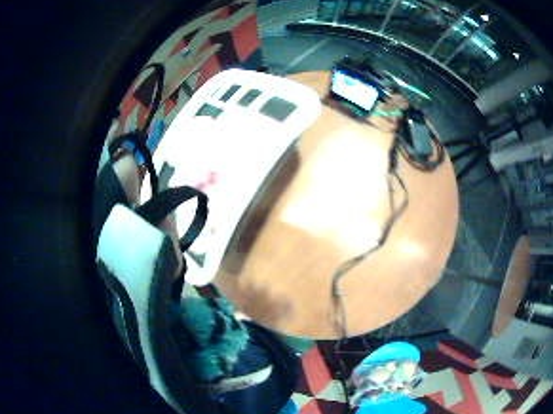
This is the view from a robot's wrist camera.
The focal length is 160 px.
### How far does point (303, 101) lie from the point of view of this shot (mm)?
212 mm

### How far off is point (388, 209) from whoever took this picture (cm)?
27.4 cm

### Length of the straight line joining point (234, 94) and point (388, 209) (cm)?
41.2 cm

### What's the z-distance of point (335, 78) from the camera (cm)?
27.5 cm

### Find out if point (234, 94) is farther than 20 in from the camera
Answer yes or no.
no

